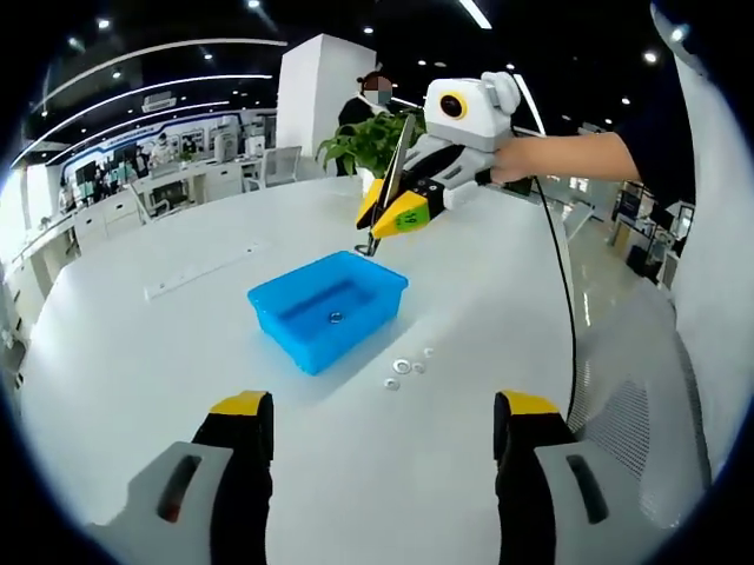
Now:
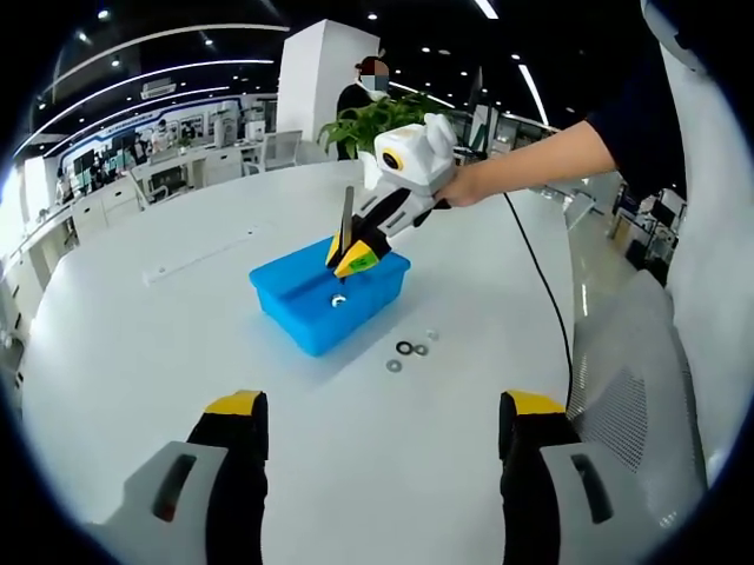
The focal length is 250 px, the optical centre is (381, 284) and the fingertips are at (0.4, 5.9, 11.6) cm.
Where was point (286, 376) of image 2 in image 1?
[285, 391]
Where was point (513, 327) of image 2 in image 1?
[514, 340]
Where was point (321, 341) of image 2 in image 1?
[318, 360]
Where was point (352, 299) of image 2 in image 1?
[350, 317]
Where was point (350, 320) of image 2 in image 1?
[348, 338]
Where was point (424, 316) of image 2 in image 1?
[423, 332]
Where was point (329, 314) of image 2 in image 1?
[327, 332]
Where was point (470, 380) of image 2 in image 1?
[469, 395]
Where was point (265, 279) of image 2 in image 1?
[264, 298]
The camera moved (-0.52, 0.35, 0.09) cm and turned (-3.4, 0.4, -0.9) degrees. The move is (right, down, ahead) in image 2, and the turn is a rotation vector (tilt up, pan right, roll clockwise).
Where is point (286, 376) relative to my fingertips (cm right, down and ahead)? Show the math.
In image 1: (285, 391)
Lens distortion: too large to triangulate
Depth by eye ~ 21.9 cm
Right of the camera ~ -9.3 cm
Down from the camera ~ 9.0 cm
From the fingertips = (right, down, depth) - fingertips = (-9.3, 9.0, 21.9) - (0.4, 5.9, 11.6) = (-9.7, 3.1, 10.3) cm
Between the fingers? no
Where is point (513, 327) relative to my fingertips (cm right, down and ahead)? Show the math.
In image 1: (514, 340)
Lens distortion: too large to triangulate
Depth by eye ~ 30.7 cm
Right of the camera ~ 18.2 cm
Down from the camera ~ 6.1 cm
From the fingertips = (right, down, depth) - fingertips = (18.2, 6.1, 30.7) - (0.4, 5.9, 11.6) = (17.8, 0.2, 19.1) cm
Between the fingers? no
